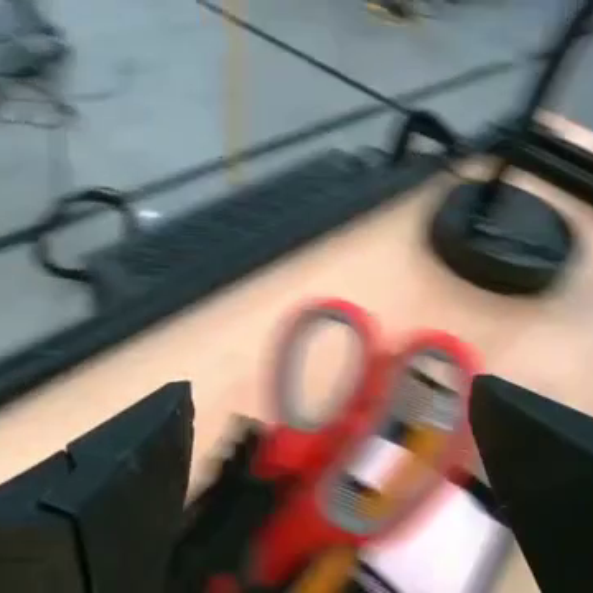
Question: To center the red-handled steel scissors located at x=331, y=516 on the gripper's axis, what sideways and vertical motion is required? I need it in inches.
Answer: 0.2 in right and 2.5 in down, roughly.

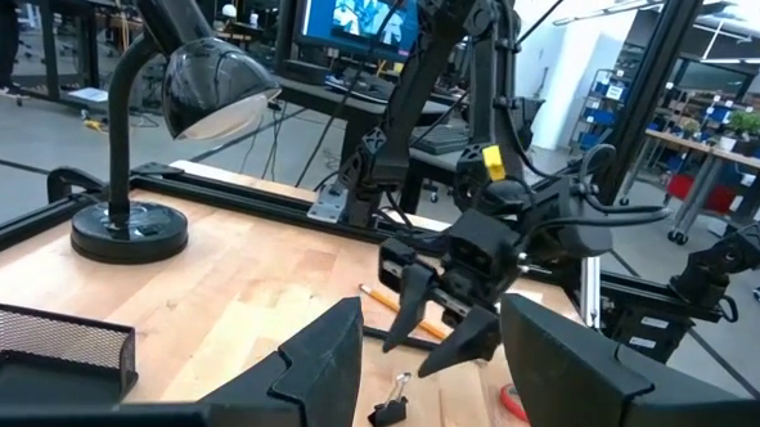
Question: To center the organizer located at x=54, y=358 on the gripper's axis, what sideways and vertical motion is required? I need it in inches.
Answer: 11.0 in left and 5.9 in down, roughly.

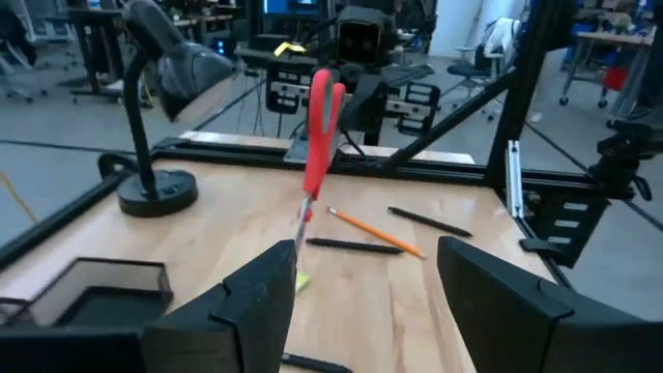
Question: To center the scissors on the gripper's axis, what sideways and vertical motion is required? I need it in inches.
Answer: 0.7 in left and 1.5 in up, roughly.

